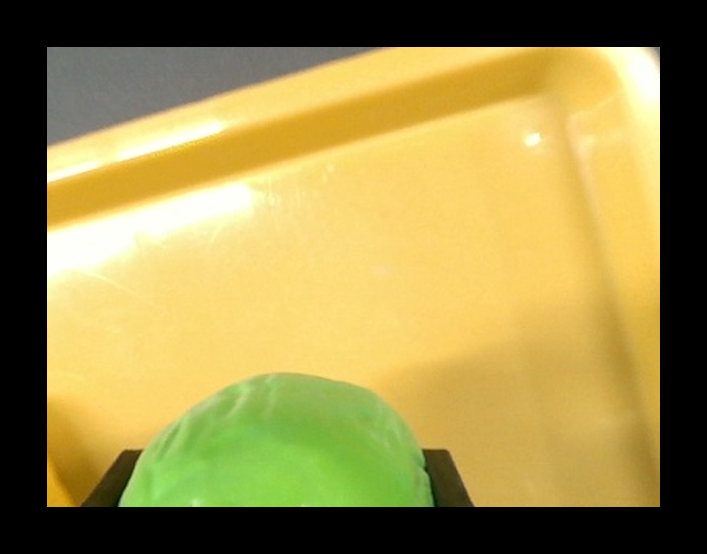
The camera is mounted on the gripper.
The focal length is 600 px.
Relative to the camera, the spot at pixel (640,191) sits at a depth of 8.6 inches.
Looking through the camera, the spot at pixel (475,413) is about 9.6 inches away.
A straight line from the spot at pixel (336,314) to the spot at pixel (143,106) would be 4.8 inches long.
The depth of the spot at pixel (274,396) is 4.9 inches.
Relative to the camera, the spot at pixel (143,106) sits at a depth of 9.8 inches.
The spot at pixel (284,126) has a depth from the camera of 8.9 inches.
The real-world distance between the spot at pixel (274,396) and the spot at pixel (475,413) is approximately 5.5 inches.
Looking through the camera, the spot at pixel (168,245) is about 9.7 inches away.
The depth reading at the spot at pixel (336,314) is 9.7 inches.
